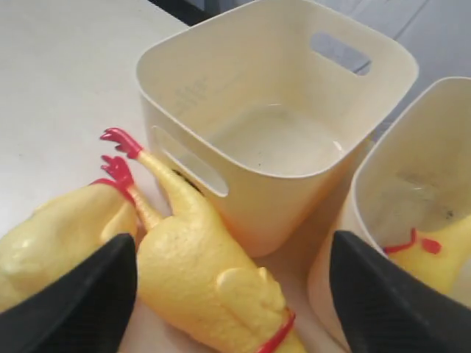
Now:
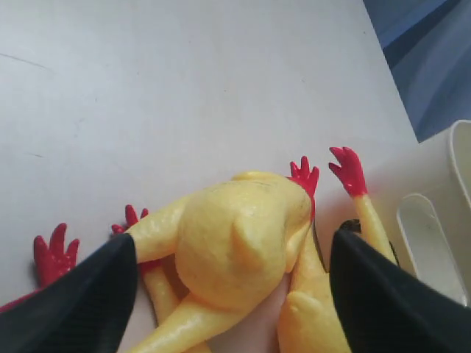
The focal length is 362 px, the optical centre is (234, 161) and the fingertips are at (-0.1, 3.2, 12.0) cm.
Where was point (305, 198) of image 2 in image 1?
[101, 191]
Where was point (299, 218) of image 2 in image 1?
[103, 208]
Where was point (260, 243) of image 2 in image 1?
[21, 265]
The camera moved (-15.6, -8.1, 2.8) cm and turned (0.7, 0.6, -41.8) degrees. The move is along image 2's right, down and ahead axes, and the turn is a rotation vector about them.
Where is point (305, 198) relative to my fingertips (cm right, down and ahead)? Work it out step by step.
Same point in image 1: (101, 191)
Lens distortion: small
Without the rotation = (101, 191) rotated by (-0.7, -0.6, 41.8) degrees = (109, 97)
Shift in x = 109 − 305 = -196 px
Pixels from centre = 109 − 234 = -125 px
Depth = (focal length × move right − pixels from centre × move ahead) / shift = (362 × (-15.6) − (-125) × 2.8) / (-196) = (-5647.2 − (-350)) / (-196) = -5297.2 / (-196) = 27.0 cm
Right of the camera = (x − centre x) × depth / focal length = (305 − 234) × 27.0 / 362 = 5.3 cm
Down from the camera = (y − centre y) × depth / focal length = (198 − 161) × 27.0 / 362 = 2.8 cm
Offset = (right, down, depth) − fingertips = (5.3, 2.8, 27.0) − (-0.1, 3.2, 12.0) = (5.4, -0.4, 15.0) cm
Would closing now pinch that exact spot? no
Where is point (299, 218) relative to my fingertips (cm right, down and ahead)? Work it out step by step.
Same point in image 1: (103, 208)
Lens distortion: small
Without the rotation = (103, 208) rotated by (-0.7, -0.6, 41.8) degrees = (99, 111)
Shift in x = 99 − 299 = -200 px
Pixels from centre = 99 − 234 = -135 px
Depth = (focal length × move right − pixels from centre × move ahead) / shift = (362 × (-15.6) − (-135) × 2.8) / (-200) = (-5647.2 − (-378)) / (-200) = -5269.2 / (-200) = 26.3 cm
Right of the camera = (x − centre x) × depth / focal length = (299 − 234) × 26.3 / 362 = 4.7 cm
Down from the camera = (y − centre y) × depth / focal length = (218 − 161) × 26.3 / 362 = 4.1 cm
Offset = (right, down, depth) − fingertips = (4.7, 4.1, 26.3) − (-0.1, 3.2, 12.0) = (4.8, 0.9, 14.3) cm
Would closing now pinch that exact spot? no
